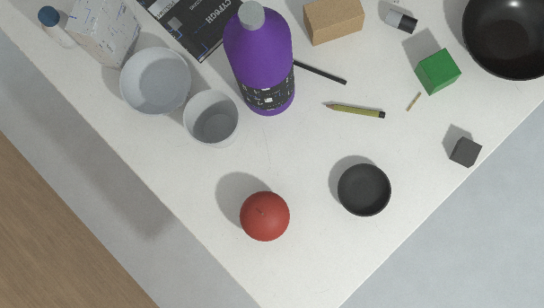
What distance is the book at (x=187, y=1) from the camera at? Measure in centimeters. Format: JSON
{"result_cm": 100.9}

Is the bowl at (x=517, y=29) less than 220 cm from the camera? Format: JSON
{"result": true}

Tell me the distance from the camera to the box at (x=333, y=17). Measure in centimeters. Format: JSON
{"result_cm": 94.0}

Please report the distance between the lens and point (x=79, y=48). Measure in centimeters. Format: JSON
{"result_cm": 102.4}

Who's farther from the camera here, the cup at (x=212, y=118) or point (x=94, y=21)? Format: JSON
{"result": "cup at (x=212, y=118)"}

